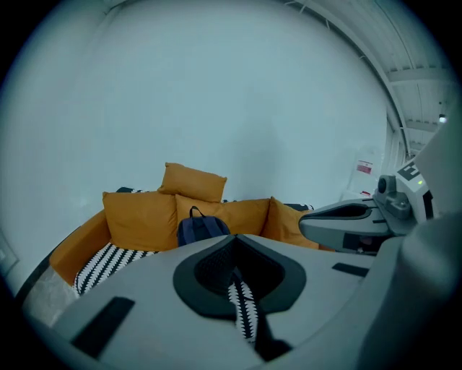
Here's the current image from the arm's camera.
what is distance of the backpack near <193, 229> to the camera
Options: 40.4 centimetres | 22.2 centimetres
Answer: 40.4 centimetres
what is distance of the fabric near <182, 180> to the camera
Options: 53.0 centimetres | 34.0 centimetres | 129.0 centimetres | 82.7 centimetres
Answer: 53.0 centimetres
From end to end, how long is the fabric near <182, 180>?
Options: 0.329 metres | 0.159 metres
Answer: 0.329 metres
